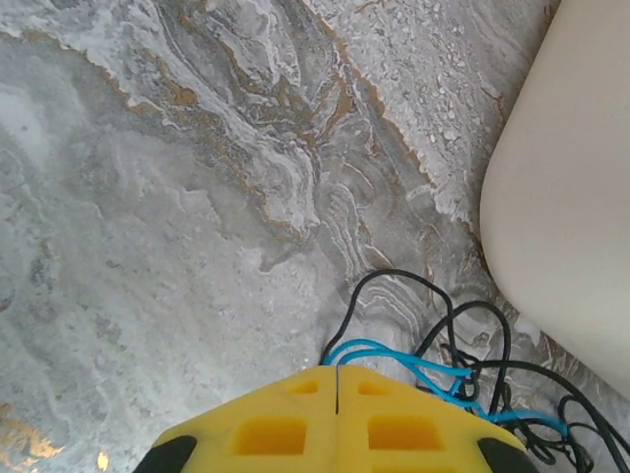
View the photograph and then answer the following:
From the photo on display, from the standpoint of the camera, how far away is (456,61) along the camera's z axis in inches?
6.42

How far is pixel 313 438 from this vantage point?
0.065m

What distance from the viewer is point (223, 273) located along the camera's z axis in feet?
0.411

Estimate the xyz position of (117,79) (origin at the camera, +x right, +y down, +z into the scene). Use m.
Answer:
(-0.047, -0.038, 0.107)

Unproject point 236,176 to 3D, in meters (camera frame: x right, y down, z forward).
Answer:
(-0.022, -0.016, 0.125)

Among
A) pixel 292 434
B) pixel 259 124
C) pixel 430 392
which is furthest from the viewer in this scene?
pixel 430 392

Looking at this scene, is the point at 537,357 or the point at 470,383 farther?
the point at 537,357

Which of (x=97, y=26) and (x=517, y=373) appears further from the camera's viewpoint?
(x=517, y=373)

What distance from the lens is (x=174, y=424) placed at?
0.122 metres

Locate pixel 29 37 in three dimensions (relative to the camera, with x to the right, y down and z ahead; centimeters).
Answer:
(-6.2, -4.4, 9.8)

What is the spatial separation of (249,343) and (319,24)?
96mm

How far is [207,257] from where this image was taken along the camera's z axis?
0.123 metres

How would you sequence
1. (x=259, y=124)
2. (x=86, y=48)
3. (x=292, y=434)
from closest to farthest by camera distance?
1. (x=292, y=434)
2. (x=86, y=48)
3. (x=259, y=124)

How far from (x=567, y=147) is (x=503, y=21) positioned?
0.070 meters

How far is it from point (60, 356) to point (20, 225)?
3.2 cm

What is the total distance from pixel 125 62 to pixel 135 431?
0.092 m

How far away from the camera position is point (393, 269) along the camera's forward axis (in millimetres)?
156

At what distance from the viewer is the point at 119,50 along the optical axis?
10.7cm

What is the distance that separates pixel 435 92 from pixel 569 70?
46 millimetres

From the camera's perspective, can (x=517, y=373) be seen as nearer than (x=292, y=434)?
No

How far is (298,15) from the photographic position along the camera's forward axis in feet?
0.425

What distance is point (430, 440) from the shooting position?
69 mm
